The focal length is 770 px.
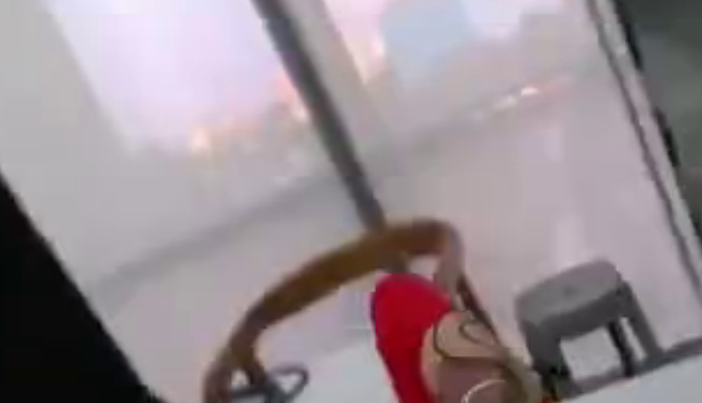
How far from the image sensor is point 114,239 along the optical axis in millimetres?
2209

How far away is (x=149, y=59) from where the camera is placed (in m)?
2.045

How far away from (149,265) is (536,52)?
1198mm

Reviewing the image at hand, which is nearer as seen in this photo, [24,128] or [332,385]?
[332,385]

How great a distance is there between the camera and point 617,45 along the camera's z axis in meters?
1.148

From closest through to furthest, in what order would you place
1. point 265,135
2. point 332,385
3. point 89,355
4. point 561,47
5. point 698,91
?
point 89,355 → point 332,385 → point 698,91 → point 561,47 → point 265,135

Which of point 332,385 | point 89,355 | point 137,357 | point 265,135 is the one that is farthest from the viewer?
point 137,357

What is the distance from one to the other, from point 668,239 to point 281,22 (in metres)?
1.090

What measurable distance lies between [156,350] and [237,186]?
1.889 ft

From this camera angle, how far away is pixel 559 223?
189.0 centimetres

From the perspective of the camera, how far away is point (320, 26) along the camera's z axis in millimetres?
1915

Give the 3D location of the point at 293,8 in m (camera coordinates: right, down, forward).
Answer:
(-0.130, -0.462, 1.919)

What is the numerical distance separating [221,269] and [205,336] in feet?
0.715

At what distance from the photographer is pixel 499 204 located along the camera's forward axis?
6.308 feet

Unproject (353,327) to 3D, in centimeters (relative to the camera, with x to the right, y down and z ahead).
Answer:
(1.2, 33.5, 202.4)

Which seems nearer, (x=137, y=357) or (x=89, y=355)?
(x=89, y=355)

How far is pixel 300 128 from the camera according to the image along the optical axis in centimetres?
200.1

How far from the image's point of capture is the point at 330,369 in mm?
1026

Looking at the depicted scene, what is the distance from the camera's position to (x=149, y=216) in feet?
7.113

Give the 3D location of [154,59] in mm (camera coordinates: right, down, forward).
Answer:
(-485, -354, 2042)

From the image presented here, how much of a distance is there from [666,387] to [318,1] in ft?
4.907

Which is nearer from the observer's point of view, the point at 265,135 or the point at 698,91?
the point at 698,91

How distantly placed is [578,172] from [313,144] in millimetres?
671
